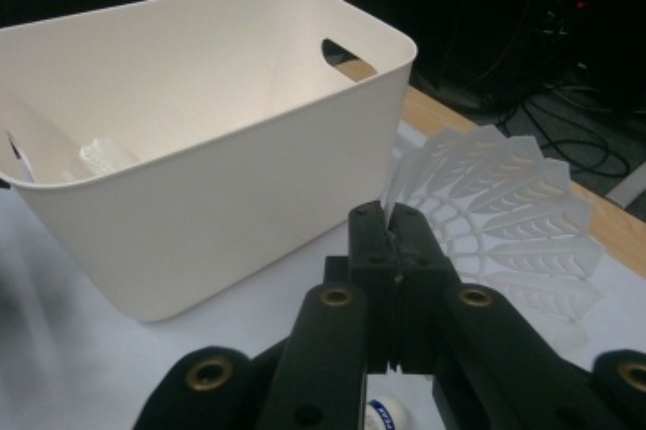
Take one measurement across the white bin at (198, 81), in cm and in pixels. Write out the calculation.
Real size ≈ 22.6 cm
Edges: (13, 187), (399, 113)
Size in the image = √((399 − 13)² + (187 − 113)²) = 393 px
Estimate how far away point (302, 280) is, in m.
0.311
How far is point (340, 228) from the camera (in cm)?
34.8
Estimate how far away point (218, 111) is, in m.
0.391
